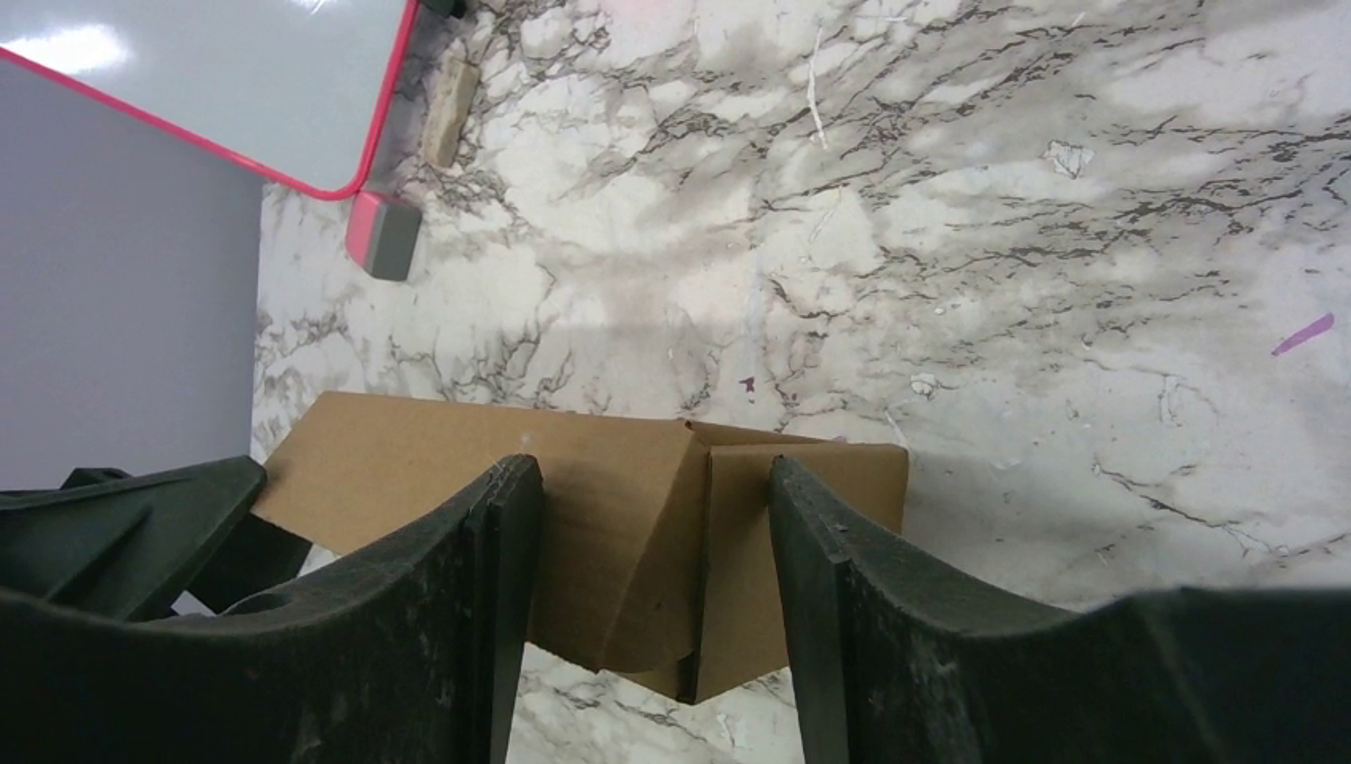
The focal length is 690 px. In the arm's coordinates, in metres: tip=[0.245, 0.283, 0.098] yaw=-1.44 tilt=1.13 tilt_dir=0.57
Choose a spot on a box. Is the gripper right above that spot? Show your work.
Box: at (658, 611)
Spot straight below the gripper: (655, 473)
Gap right in the picture ≈ 0.013 m
Gap up in the picture ≈ -0.026 m
Picture right, in the arm's axes = (cos(yaw), sin(yaw)) = (cos(-1.44), sin(-1.44)) = (0.130, -0.991)
Picture up, in the arm's axes = (-sin(yaw), cos(yaw)) = (0.991, 0.130)
Move = gap right × picture right + gap up × picture up = 0.013 × (0.130, -0.991) + (-0.026) × (0.991, 0.130) = (-0.024, -0.016) m
Goal = tip + move = (0.245, 0.283) + (-0.024, -0.016) = (0.221, 0.267) m
Distance to move = √((-0.024)² + (-0.016)²) = 0.029 m
Lined up (within 0.02 m)? 0.029 ≥ 0.02, so no
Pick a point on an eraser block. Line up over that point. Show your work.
Eraser block: at (381, 223)
Spot straight below the gripper: (655, 473)
Gap right in the picture ≈ -0.267 m
Gap up in the picture ≈ 0.129 m
Picture right, in the arm's axes = (cos(yaw), sin(yaw)) = (cos(-1.44), sin(-1.44)) = (0.130, -0.991)
Picture up, in the arm's axes = (-sin(yaw), cos(yaw)) = (0.991, 0.130)
Move = gap right × picture right + gap up × picture up = -0.267 × (0.130, -0.991) + 0.129 × (0.991, 0.130) = (0.093, 0.281) m
Goal = tip + move = (0.245, 0.283) + (0.093, 0.281) = (0.338, 0.564) m
Distance to move = √(0.093² + 0.281²) = 0.296 m
Lined up already (within 0.02 m)? 0.296 ≥ 0.02, so no
